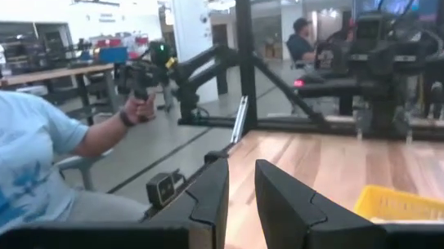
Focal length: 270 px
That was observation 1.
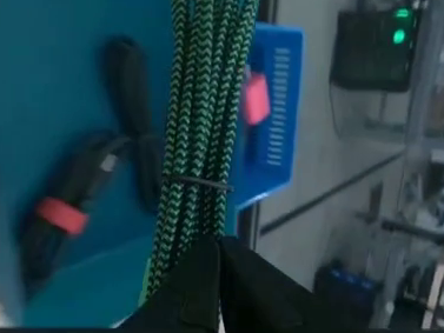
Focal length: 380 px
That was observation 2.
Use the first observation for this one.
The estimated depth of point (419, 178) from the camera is 0.499 m.
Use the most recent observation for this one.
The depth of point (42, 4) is 0.223 m.
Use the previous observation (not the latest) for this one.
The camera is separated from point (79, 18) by 4.187 m.
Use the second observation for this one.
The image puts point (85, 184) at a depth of 0.244 m.
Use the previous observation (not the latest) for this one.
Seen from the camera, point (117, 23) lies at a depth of 4.483 m.
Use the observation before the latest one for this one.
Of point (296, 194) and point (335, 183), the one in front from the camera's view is point (296, 194).
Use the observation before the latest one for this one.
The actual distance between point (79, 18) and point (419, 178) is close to 4.891 m.
